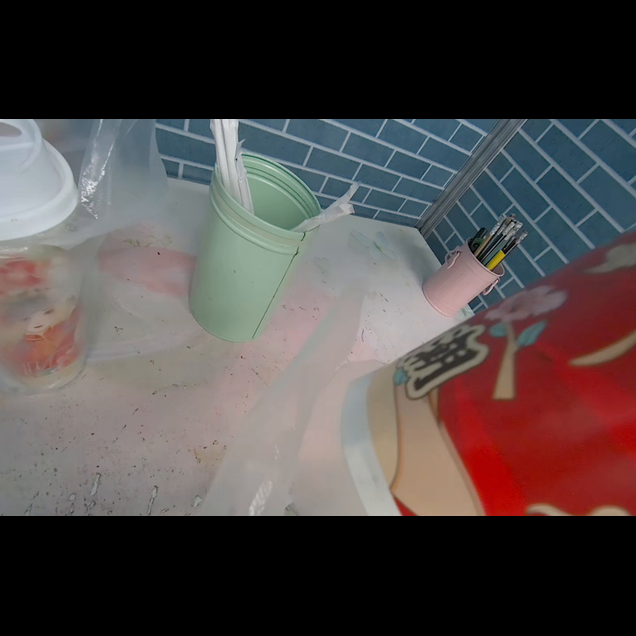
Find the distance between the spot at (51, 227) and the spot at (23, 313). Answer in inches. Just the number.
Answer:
2.3
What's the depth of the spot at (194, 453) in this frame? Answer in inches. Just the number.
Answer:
10.5
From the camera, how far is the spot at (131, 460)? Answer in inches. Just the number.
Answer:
9.5
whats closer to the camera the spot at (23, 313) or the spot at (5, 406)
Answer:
spot at (23, 313)
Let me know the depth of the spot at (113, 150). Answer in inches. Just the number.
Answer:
7.0
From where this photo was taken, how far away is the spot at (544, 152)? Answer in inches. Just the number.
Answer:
27.7
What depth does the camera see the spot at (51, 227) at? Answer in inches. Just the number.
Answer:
6.0
